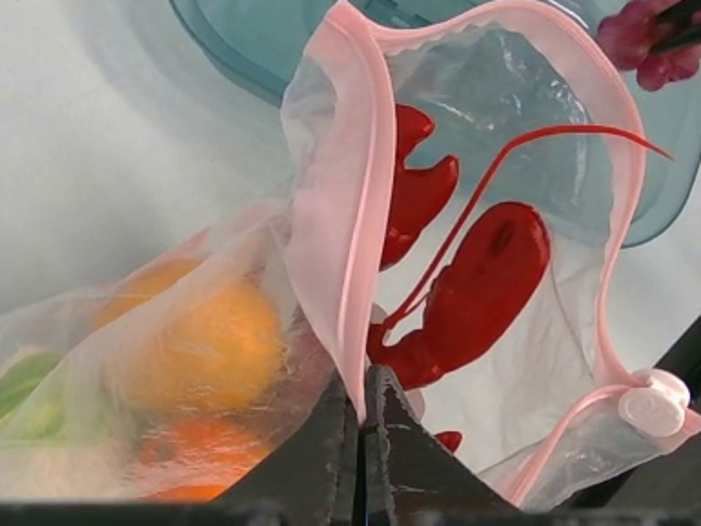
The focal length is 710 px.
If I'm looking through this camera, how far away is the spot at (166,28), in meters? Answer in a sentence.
In this image, the depth of the spot at (166,28) is roughly 0.446 m.
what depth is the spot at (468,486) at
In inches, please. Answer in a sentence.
The spot at (468,486) is at a depth of 3.4 in.
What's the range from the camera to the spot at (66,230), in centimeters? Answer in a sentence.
Seen from the camera, the spot at (66,230) lies at a depth of 40.3 cm.
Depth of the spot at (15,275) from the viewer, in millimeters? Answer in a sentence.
The spot at (15,275) sits 389 mm from the camera.
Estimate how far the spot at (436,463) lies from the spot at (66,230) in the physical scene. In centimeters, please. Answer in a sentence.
The segment joining the spot at (66,230) and the spot at (436,463) has a length of 35.6 cm.
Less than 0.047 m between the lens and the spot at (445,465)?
No
